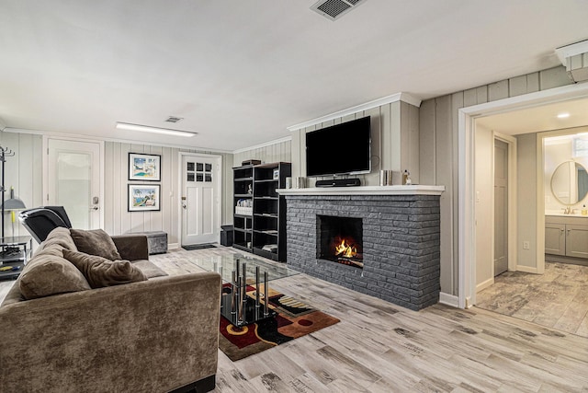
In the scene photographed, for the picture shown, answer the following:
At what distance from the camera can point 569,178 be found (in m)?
5.59

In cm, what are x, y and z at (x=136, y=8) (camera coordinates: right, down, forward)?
(-94, -112, 180)

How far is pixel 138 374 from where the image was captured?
5.13 ft

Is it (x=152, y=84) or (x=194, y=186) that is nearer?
(x=152, y=84)

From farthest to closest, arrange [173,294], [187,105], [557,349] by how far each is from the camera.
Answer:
[187,105], [557,349], [173,294]

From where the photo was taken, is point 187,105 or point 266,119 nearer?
point 187,105

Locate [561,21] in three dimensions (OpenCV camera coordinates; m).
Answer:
(1.72, -1.12, 1.93)

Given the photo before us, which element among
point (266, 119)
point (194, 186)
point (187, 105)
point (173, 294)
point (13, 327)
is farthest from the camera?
point (194, 186)

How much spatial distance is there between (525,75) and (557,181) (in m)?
4.19

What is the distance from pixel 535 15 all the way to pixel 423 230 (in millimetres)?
1955

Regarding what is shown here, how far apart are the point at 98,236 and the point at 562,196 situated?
747 cm

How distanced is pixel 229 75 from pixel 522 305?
391cm

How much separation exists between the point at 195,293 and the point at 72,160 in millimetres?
5365

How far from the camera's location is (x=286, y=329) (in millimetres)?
2633

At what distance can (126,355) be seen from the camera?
4.99 feet

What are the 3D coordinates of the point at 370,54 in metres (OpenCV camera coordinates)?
(0.62, -1.14, 2.41)

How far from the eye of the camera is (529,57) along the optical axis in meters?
2.42

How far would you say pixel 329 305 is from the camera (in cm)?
322

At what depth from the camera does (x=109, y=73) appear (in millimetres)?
2746

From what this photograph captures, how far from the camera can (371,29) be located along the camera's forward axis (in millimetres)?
2043

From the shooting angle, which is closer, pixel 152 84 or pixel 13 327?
pixel 13 327

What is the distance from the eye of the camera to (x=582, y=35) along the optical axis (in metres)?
2.08

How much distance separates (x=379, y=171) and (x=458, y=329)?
173 centimetres
